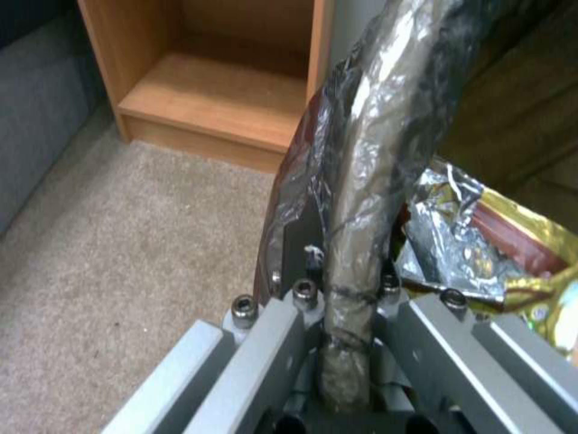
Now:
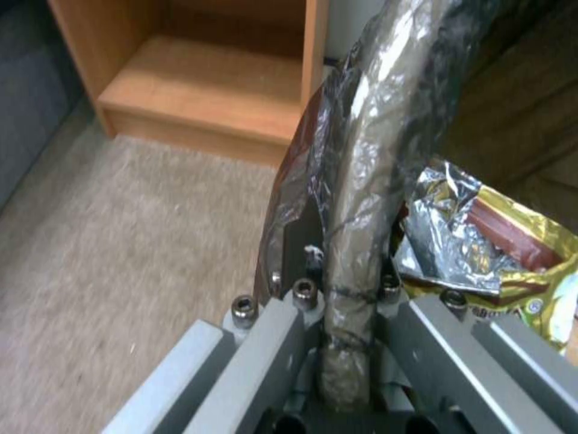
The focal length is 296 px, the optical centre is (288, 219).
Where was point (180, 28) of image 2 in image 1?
[193, 46]
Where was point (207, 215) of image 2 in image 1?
[215, 215]
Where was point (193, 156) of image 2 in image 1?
[203, 162]
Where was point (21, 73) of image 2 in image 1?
[51, 79]
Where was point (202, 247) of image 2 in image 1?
[211, 243]
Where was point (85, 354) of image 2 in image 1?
[102, 333]
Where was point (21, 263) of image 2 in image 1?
[43, 249]
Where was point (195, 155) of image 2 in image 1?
[205, 161]
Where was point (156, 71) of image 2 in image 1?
[171, 83]
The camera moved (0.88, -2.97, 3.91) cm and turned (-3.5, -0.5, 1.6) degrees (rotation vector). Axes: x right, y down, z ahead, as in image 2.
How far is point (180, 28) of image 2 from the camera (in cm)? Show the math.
Match in image 1: (193, 46)
Lens distortion: small, but non-square pixels can throw off triangulation
Depth by eye ≈ 65.5 cm
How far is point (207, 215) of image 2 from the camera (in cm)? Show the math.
Match in image 1: (215, 215)
Lens distortion: small
Corrected for the turn = (215, 215) rotated by (3.5, 0.5, -1.6) degrees = (217, 199)
Parallax in y = 199 - 215 = -16 px
Pixels from centre = 199 - 219 = -20 px
Depth = (focal length * move down - pixels from centre * move ahead) / parallax = (296 * (-2.97) - (-20) * 3.91) / (-16) = (-879.12 - (-78.2)) / (-16) = -800.92 / (-16) = 50.1 cm
